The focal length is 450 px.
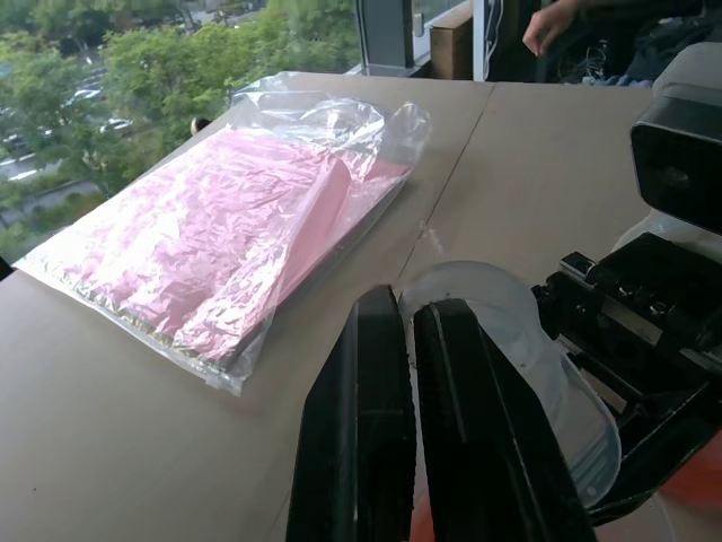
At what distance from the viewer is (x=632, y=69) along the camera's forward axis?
792mm

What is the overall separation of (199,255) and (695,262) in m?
0.378

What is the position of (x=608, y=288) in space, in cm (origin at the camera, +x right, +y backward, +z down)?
(8.4, -15.2, 0.5)

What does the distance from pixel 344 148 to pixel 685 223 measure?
41.1 cm

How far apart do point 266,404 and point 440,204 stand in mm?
252

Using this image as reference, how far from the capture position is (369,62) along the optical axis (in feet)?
3.360

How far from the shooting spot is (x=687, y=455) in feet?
0.383

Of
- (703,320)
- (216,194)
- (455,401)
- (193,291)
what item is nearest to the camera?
(455,401)

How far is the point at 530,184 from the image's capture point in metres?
0.447

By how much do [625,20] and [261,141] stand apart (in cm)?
75.0

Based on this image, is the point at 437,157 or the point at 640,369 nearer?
the point at 640,369

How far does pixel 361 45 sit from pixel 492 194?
727mm

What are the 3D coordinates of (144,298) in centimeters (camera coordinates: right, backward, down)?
(-18.7, -38.5, 2.2)

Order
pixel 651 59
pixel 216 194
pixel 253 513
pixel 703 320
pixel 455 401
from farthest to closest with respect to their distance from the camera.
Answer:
pixel 651 59, pixel 216 194, pixel 253 513, pixel 703 320, pixel 455 401

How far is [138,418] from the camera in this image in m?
0.315

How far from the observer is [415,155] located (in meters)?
0.492

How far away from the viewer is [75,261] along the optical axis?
44.1 cm

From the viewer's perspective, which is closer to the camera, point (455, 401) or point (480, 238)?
point (455, 401)

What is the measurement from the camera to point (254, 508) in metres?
0.261

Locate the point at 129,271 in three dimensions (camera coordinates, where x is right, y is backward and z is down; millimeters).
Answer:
(-217, -416, -1)

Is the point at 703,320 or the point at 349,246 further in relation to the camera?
the point at 349,246

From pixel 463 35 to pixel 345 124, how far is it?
61.7 centimetres

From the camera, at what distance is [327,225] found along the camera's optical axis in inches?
16.54
